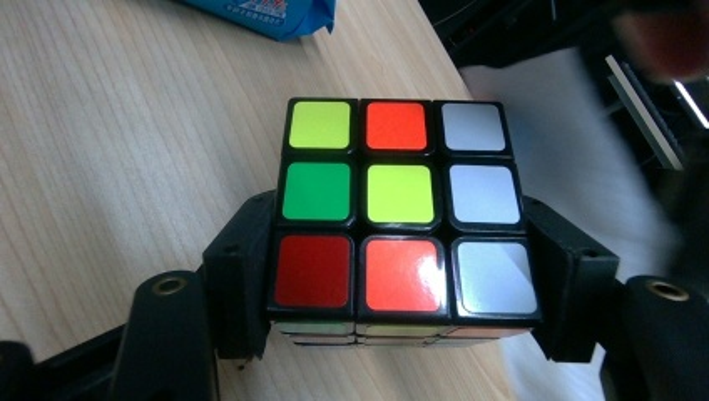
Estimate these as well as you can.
What's the distance from my viewpoint to the cube seen at (398, 211)?
Answer:
7.1 cm.
Of point (485, 350) and point (433, 149), which one is farther from the camera?
Answer:
Point (485, 350).
Give the depth of point (460, 288) relative to the camera.
Answer:
6.5 cm.
Point (460, 189) — depth?
Answer:
7.3 cm.
